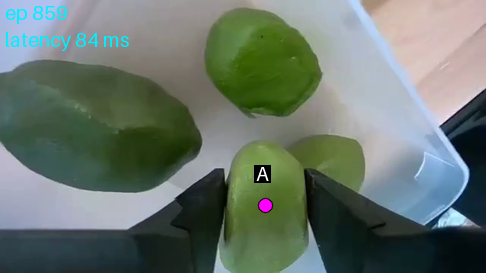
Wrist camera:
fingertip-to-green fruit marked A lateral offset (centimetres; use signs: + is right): -0.3
